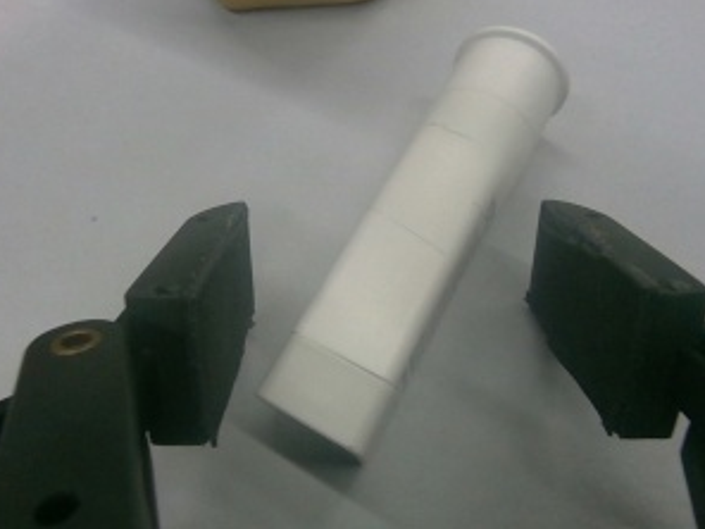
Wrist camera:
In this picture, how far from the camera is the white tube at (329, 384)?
Depth: 7.9 cm.
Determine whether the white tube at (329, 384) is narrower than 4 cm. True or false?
True.
